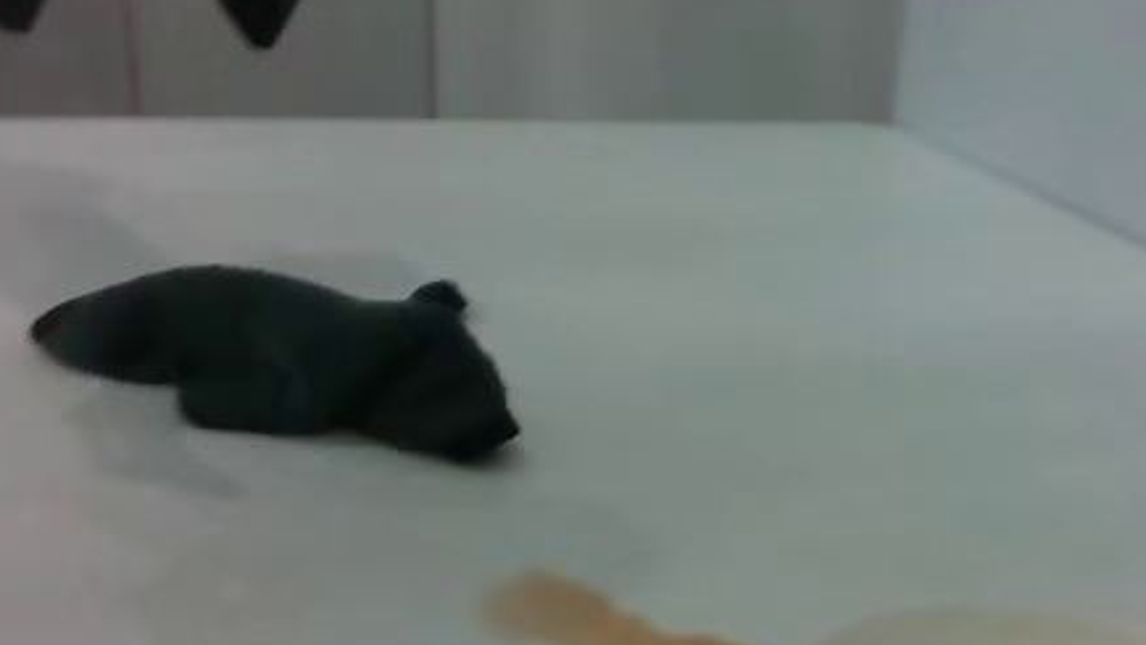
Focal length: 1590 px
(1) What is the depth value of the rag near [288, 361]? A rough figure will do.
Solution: About 43 cm from the camera.
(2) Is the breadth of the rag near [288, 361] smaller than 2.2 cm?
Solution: no
